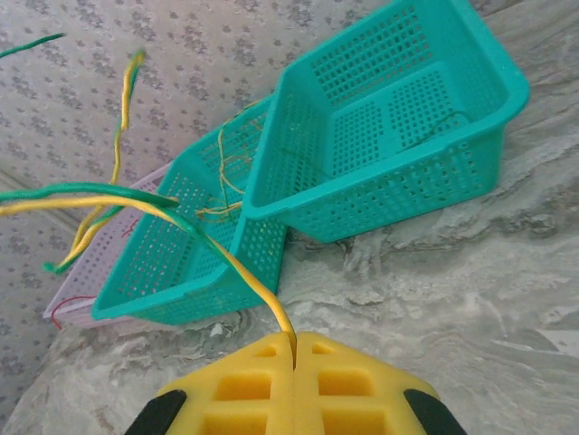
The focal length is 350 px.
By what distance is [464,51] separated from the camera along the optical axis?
1.222 ft

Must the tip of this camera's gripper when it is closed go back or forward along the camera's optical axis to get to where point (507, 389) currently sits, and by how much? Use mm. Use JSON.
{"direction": "forward", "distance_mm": 139}

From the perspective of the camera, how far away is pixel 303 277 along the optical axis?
1.359 feet

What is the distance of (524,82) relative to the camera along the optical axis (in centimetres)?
24.8

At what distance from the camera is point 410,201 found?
1.087ft

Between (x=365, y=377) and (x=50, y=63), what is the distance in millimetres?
801

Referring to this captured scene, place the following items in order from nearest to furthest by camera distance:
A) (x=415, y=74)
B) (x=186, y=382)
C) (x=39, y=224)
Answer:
(x=186, y=382) → (x=415, y=74) → (x=39, y=224)

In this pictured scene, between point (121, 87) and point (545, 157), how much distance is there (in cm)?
68.2

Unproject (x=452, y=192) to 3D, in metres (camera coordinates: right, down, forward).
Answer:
(0.148, -0.023, 0.321)

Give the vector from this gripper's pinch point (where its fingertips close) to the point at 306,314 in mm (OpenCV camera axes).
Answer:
(15, 68, 283)

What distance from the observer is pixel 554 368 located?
0.224 metres

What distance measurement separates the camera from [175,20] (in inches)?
22.64

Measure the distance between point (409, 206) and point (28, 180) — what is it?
3.031ft

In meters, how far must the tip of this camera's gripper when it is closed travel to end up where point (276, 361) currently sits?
0.019

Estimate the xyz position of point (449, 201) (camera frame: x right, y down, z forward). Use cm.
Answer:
(15.2, -1.6, 33.7)

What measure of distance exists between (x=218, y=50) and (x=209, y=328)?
45.5 centimetres

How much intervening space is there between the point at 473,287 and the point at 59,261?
0.943m

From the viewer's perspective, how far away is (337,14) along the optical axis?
1.798 ft

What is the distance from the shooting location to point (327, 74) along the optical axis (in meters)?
0.564

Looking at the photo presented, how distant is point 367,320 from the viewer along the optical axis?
0.328 metres

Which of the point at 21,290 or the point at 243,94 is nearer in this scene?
the point at 243,94

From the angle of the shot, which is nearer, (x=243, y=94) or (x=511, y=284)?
(x=511, y=284)

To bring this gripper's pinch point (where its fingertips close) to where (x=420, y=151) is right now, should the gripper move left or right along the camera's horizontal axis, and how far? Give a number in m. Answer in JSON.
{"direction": "right", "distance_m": 0.096}

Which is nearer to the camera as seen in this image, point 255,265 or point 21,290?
point 255,265

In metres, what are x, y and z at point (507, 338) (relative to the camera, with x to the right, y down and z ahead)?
(0.155, 0.086, 0.250)

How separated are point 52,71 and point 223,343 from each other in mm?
607

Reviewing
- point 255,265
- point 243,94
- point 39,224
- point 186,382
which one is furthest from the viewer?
point 39,224
